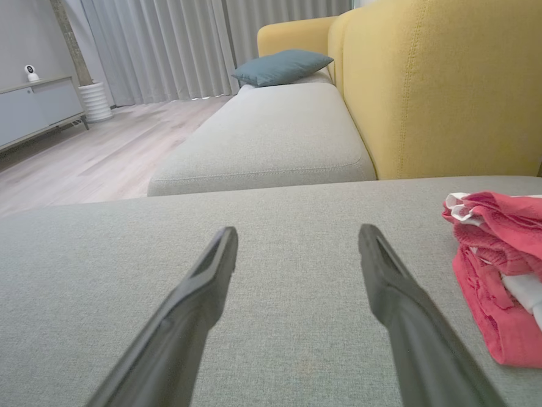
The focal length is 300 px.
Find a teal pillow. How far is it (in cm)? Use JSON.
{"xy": [275, 69], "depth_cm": 164.9}
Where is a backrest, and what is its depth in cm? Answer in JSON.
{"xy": [454, 56], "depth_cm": 49.5}
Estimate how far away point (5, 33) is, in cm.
238.5
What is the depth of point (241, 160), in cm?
72.1
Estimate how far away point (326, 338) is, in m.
0.25
